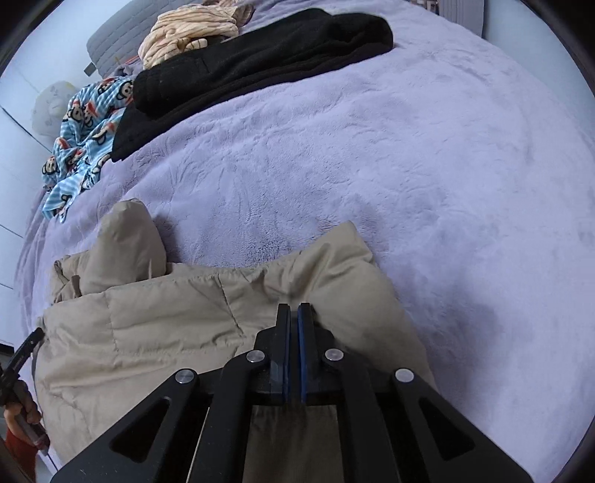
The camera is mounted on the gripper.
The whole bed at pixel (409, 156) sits 15.4 centimeters from the camera.
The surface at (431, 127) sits 15.9 centimeters from the camera.
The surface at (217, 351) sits 12.4 centimeters from the camera.
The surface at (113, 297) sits 12.2 centimeters from the camera.
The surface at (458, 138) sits 14.7 centimeters from the camera.
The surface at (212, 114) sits 23.9 centimeters from the camera.
